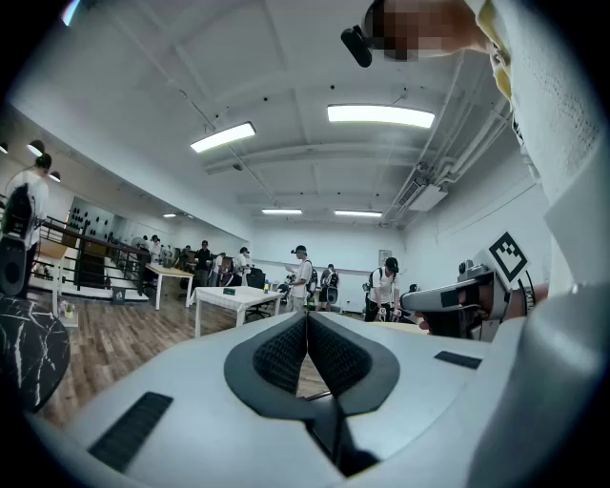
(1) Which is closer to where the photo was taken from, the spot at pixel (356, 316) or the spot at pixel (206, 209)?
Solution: spot at pixel (206, 209)
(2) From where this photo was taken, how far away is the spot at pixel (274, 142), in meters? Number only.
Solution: 2.79
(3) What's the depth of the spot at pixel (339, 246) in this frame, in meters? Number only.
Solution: 5.58
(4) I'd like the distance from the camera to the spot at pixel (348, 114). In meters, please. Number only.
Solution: 1.34
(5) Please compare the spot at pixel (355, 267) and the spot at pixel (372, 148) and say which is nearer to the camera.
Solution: spot at pixel (372, 148)
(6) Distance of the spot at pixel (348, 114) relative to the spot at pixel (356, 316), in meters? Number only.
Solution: 5.19
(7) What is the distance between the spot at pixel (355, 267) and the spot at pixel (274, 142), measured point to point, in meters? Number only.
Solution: 4.82
